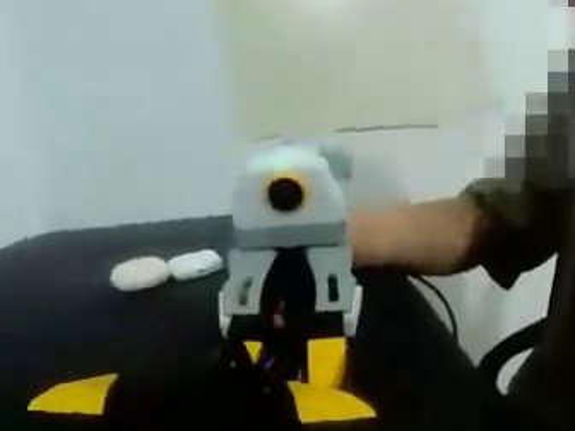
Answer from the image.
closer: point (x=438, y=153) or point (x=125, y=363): point (x=125, y=363)
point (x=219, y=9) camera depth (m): 0.674
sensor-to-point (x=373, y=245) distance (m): 0.359
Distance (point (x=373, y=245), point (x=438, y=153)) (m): 0.499
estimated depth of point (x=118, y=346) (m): 0.232
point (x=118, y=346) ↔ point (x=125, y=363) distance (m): 0.028
